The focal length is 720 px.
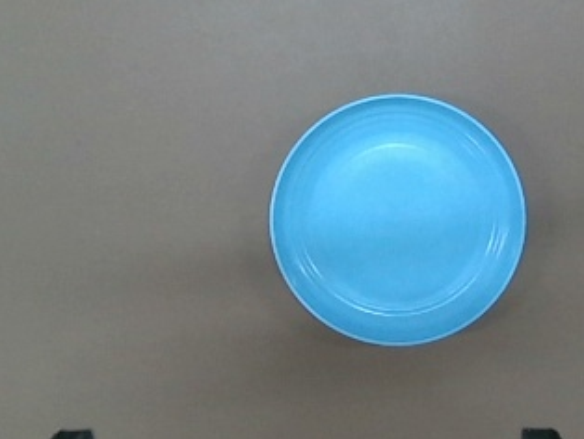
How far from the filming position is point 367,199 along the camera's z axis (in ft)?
1.868

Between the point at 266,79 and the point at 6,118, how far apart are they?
21.1cm

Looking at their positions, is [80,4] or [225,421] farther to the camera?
[225,421]

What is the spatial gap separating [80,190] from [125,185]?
0.037m

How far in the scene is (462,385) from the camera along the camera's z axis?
59.2cm

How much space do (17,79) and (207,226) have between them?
0.622ft

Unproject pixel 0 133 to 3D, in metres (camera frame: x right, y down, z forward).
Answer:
(-0.232, -0.070, 0.594)

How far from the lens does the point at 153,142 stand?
0.583m

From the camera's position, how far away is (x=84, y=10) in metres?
0.569

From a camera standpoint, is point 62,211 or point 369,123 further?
point 62,211

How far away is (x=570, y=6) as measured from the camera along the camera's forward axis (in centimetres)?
53.3

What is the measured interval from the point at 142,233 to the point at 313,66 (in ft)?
0.633

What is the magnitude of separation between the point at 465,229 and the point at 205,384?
249 mm

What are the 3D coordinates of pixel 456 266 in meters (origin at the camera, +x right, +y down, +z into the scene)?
(0.132, 0.037, 0.570)

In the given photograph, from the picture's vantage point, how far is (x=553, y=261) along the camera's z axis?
1.869 ft

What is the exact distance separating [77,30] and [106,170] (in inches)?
4.41

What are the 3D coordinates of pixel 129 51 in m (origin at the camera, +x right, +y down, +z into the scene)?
(-0.127, -0.133, 0.571)

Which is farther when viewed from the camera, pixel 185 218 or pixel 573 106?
pixel 185 218

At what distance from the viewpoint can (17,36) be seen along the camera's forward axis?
578mm

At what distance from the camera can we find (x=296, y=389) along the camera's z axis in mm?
606

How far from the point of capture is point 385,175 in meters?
0.565
